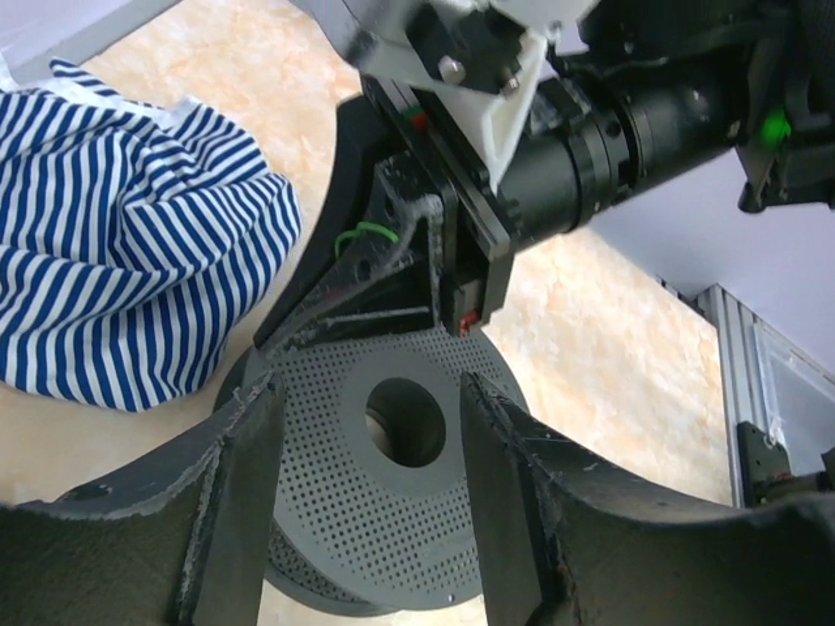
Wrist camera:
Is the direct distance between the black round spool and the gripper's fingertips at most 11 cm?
no
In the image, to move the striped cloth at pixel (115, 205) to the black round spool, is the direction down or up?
down
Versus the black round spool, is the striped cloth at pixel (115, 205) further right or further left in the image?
left
